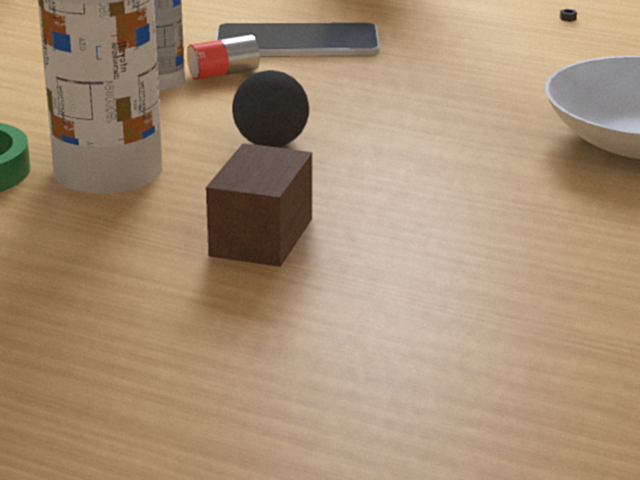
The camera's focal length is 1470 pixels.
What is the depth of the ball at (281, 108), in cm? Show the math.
Real span ≈ 6.2 cm
Edges: (232, 108), (308, 108)
Span in pixels = 308 - 232 = 76 px
Depth = focal length · real span / span in pixels = 1470 · 6.2 / 76 = 119.9 cm
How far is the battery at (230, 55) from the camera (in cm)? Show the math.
Real span ≈ 6.7 cm
Edges: (187, 62), (258, 51)
Span in pixels = √((258 - 187)² + (62 - 51)²) = 72 px
Depth = focal length · real span / span in pixels = 1470 · 6.7 / 72 = 136.8 cm
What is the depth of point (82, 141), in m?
1.13
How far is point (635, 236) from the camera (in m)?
1.09
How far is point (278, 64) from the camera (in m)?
1.40
